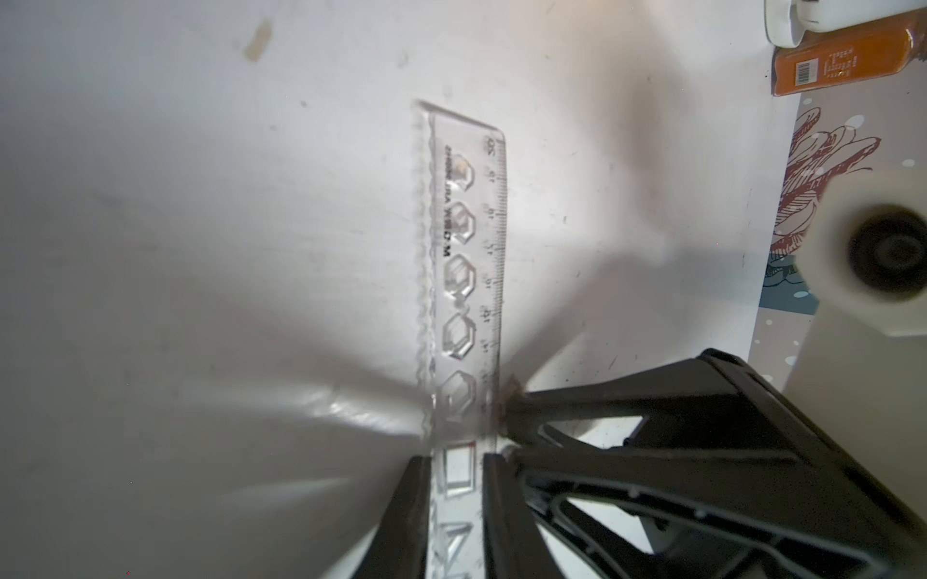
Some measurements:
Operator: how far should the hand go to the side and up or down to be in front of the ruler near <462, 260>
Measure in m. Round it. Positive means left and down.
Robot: (+0.00, -0.05)
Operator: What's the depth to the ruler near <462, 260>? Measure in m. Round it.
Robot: 0.09
